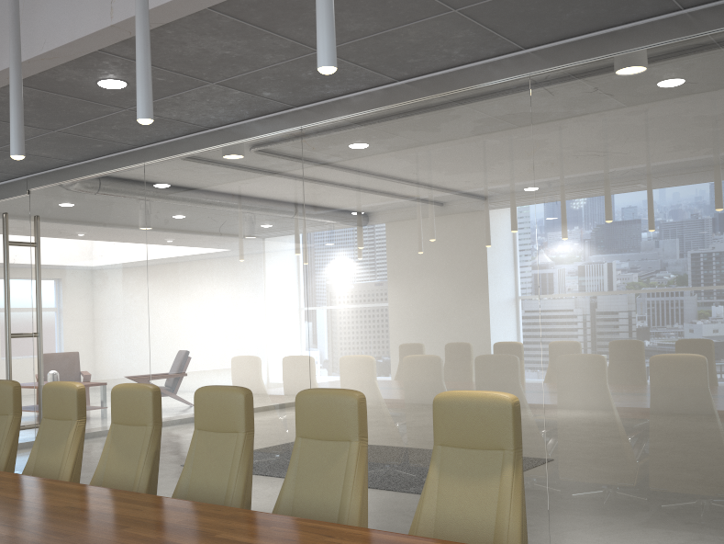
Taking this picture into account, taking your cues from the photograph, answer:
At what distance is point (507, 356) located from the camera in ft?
18.1

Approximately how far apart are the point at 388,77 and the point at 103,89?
6.82ft

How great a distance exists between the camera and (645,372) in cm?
497

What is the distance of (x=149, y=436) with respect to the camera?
497cm

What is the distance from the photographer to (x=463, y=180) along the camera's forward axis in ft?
18.9

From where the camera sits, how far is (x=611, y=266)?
511 cm

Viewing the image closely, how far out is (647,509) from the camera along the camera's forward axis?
4.93 m

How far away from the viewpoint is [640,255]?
5013 millimetres

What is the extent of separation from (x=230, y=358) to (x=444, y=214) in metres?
2.44

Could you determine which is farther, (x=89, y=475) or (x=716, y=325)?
(x=89, y=475)

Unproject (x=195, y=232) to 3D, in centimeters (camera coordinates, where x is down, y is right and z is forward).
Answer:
(-36, -151, 739)

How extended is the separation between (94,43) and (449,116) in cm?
243

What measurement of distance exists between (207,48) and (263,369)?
2.80 meters

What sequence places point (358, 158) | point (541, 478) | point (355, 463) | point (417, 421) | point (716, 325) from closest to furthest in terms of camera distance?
point (355, 463), point (716, 325), point (541, 478), point (417, 421), point (358, 158)

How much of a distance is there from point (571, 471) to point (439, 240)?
182 cm

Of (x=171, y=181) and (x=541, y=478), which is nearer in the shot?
(x=541, y=478)

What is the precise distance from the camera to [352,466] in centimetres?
401

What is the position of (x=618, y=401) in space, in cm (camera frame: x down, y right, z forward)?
(80, 159, 506)

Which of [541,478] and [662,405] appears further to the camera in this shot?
[541,478]

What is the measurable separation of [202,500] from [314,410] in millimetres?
927

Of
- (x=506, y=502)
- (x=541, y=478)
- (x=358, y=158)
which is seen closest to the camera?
(x=506, y=502)

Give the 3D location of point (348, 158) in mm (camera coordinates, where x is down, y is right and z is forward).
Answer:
(-881, -108, 6368)

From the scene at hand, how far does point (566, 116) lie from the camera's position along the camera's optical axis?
5.32 metres
